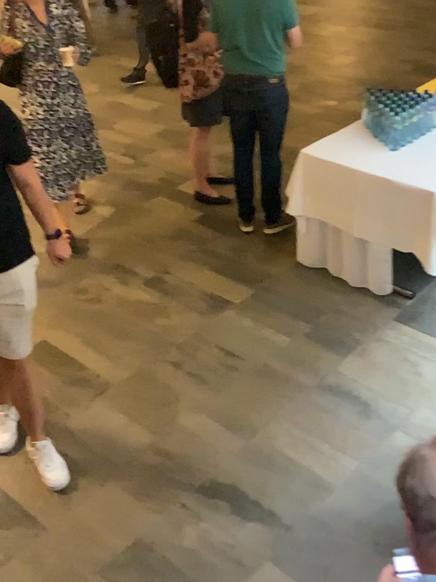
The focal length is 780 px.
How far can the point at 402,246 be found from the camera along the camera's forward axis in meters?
3.98

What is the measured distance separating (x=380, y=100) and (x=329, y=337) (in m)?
1.36

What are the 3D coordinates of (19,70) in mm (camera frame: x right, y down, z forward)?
(-1199, -1329, 4683)

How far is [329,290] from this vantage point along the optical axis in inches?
171

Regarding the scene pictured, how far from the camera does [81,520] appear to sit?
10.4 ft

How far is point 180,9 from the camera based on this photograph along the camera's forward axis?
185 inches

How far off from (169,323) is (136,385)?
51 cm

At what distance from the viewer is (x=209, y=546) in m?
3.00

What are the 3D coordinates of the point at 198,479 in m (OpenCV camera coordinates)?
(-0.08, 0.78, 3.28)

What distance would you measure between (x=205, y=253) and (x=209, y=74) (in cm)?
108

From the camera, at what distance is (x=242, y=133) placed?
15.3ft

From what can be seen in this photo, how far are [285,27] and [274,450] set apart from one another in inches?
91.9

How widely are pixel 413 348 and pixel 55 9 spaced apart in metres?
2.83

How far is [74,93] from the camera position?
4.79 meters

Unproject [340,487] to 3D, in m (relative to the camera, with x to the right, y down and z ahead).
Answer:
(0.50, 0.79, 3.16)

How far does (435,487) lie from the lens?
4.31 feet

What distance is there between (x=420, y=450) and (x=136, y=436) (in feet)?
7.49

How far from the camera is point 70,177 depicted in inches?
196
